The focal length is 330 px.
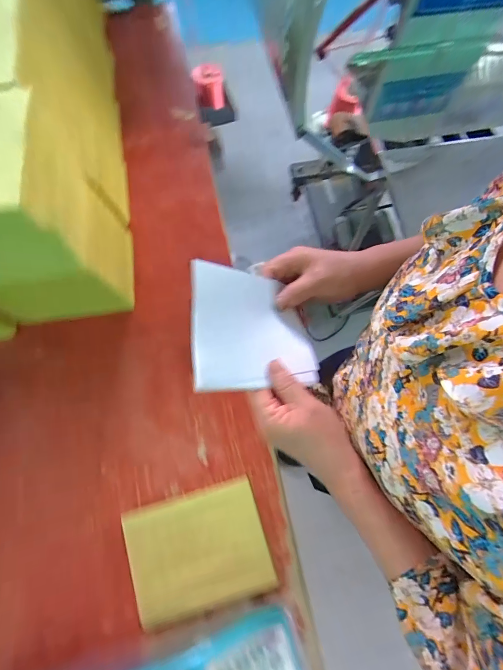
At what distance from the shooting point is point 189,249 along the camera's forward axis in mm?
511

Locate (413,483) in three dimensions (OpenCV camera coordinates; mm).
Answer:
(108, 99, 220)

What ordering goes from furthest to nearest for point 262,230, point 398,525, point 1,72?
point 262,230 → point 1,72 → point 398,525

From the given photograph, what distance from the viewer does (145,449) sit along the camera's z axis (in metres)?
0.435

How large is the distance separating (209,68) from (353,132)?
779mm

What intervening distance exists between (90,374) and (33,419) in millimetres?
93

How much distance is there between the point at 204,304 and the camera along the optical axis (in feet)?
0.987

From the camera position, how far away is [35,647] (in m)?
0.362

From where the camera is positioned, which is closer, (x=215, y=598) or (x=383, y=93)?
(x=215, y=598)

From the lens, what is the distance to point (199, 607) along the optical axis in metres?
0.370

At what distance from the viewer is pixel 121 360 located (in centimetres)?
45.1

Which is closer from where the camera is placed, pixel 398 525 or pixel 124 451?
pixel 398 525

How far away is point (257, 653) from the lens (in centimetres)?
33.2

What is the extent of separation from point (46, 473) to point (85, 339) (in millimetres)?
179

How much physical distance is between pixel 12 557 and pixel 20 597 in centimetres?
4.3

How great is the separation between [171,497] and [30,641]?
0.670 feet

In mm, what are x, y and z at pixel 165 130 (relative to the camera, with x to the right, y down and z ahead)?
(-143, -341, 549)

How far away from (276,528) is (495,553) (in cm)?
27.7

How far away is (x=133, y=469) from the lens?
1.404 feet

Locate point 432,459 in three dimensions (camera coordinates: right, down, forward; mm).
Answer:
(111, 77, 204)

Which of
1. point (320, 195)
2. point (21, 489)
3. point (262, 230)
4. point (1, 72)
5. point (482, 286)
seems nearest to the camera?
point (482, 286)

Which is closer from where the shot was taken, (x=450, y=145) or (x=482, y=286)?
(x=482, y=286)

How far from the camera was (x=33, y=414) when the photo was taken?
441 mm
